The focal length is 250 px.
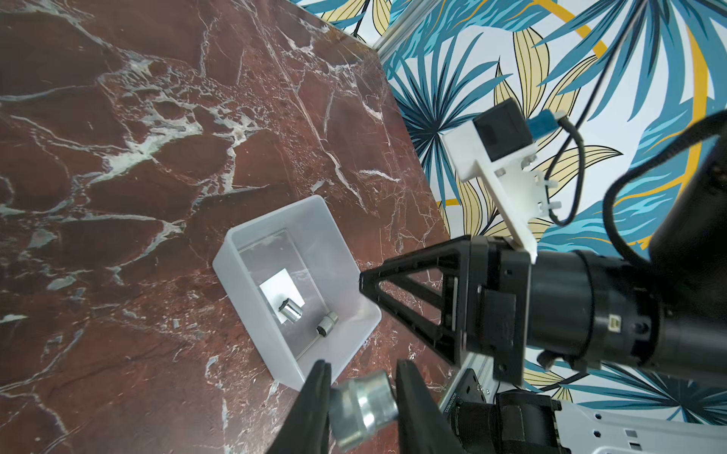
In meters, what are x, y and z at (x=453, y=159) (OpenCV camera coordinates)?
(0.059, -0.041, 0.165)

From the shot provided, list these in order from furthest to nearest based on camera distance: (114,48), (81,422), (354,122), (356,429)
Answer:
(354,122) > (114,48) > (81,422) > (356,429)

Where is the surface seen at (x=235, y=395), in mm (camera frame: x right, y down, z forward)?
(-112, 140, 223)

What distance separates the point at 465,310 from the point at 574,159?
54.2 cm

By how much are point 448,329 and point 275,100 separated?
0.361m

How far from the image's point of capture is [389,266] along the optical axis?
175mm

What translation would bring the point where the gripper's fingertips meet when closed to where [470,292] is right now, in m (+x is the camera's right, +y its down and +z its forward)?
(0.061, -0.016, 0.048)

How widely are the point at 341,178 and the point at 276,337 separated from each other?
271mm

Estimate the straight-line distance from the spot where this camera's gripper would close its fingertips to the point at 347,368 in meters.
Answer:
0.241

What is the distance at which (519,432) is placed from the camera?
0.321 metres

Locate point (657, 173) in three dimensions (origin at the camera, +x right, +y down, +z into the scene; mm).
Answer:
(512, -87, 440)

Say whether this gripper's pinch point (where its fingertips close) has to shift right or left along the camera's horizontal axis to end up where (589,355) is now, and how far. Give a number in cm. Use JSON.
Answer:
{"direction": "right", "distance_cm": 12.3}

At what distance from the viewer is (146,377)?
19.0cm

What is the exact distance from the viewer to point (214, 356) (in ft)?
0.728

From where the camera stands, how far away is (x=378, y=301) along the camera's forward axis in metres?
0.177

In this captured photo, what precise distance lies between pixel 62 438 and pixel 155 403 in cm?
4.5

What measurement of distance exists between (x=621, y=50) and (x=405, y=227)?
47.2 centimetres

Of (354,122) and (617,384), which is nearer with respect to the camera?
(354,122)

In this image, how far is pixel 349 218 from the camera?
1.313ft

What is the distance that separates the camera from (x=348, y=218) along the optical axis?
0.398 meters

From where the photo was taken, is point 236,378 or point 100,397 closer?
point 100,397

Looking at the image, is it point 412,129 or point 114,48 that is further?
point 412,129

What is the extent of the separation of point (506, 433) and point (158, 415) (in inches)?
15.26

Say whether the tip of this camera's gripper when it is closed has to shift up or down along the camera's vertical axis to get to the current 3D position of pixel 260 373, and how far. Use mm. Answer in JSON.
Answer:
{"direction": "down", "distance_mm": 81}

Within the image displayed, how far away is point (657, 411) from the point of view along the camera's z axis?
0.502m

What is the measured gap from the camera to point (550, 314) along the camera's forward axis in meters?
0.140

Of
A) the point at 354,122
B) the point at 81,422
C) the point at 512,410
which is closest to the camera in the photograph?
the point at 81,422
